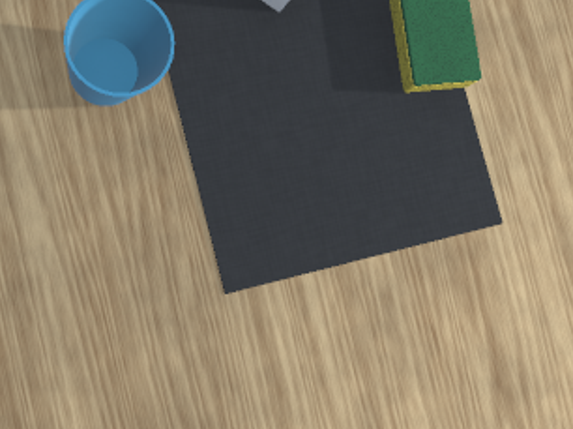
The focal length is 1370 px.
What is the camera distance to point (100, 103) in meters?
1.183

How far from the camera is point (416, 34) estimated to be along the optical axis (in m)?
1.244

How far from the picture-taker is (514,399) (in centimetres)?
125.8

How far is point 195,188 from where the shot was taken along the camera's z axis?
1210 millimetres

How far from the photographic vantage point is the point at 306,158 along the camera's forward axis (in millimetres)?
1237
